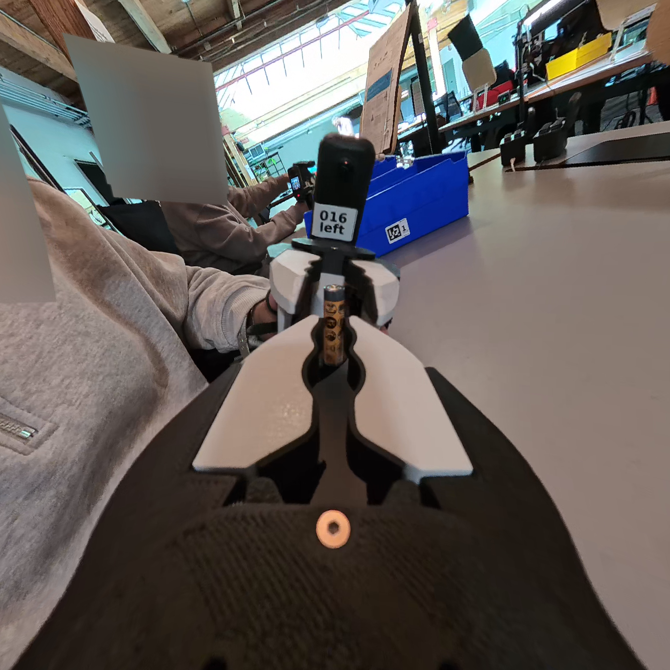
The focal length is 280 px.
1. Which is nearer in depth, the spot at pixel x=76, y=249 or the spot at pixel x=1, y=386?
spot at pixel x=1, y=386
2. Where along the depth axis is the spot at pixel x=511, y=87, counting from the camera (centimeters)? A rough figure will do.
245
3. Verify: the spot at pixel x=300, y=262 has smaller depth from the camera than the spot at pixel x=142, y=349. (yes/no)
yes
